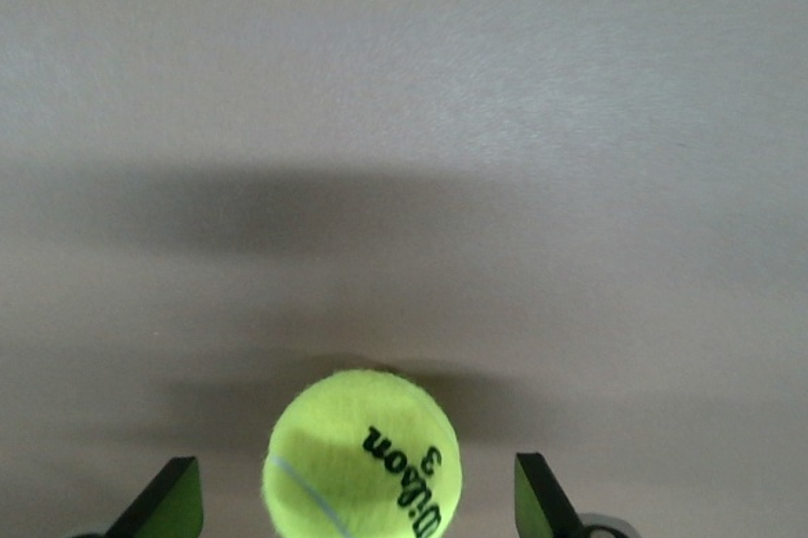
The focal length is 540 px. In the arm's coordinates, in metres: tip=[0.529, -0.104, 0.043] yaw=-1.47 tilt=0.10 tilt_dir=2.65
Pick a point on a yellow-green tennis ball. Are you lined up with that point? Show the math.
Yellow-green tennis ball: pixel (361, 472)
Where the gripper would land: (359, 476)
Gap right in the image ≈ 0.001 m
Gap up in the image ≈ 0.004 m
Image right, in the arm's axes = (cos(yaw), sin(yaw)) = (cos(-1.47), sin(-1.47)) = (0.101, -0.995)
Image up, in the arm's axes = (-sin(yaw), cos(yaw)) = (0.995, 0.101)
Move = gap right × image right + gap up × image up = 0.001 × (0.101, -0.995) + 0.004 × (0.995, 0.101) = (0.004, -0.001) m
New position = tip + move = (0.529, -0.104) + (0.004, -0.001) = (0.533, -0.105) m
Distance to move = √(0.004² + (-0.001)²) = 0.004 m
Lined up (within 0.02 m)? 0.004 < 0.02, so yes
